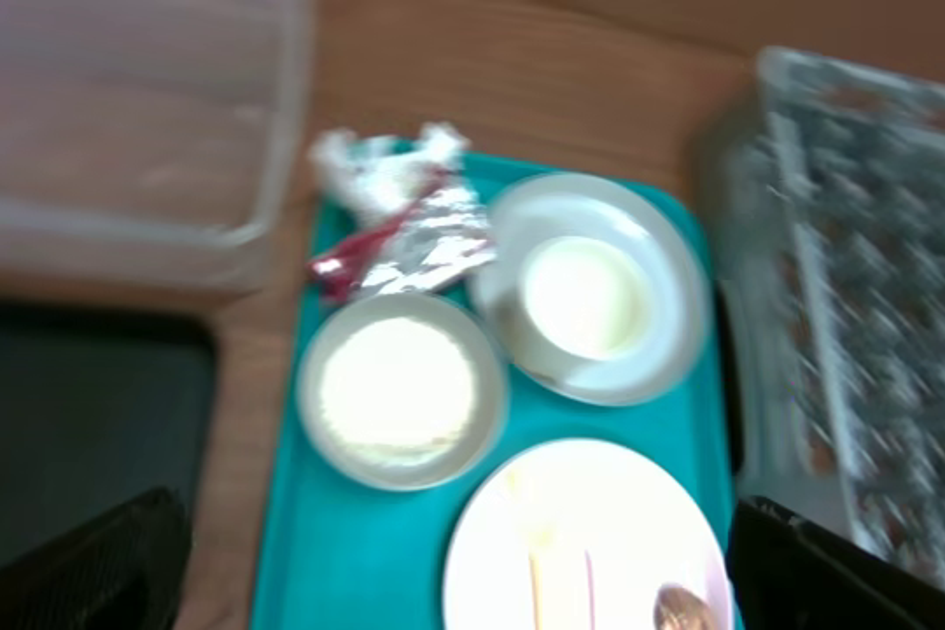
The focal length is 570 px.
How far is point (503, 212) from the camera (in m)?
0.44
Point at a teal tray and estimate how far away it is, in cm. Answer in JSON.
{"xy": [356, 536], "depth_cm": 34.5}
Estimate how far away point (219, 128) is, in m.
0.43
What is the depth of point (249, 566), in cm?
32.8
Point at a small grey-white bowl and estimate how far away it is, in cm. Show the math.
Position in the image: (394, 475)
Endpoints: (383, 297), (421, 487)
Apparent size = sqrt((421 - 383)**2 + (487 - 297)**2) = 194 px
True size ~ 12.0 cm
Depth = focal length * true size / apparent size = 570 * 12.0 / 194 = 35.3 cm
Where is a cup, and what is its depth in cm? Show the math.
Position in the image: (585, 305)
Endpoints: (583, 237), (583, 366)
Apparent size = 366 - 237 = 129 px
True size ~ 7.9 cm
Depth = focal length * true size / apparent size = 570 * 7.9 / 129 = 34.9 cm
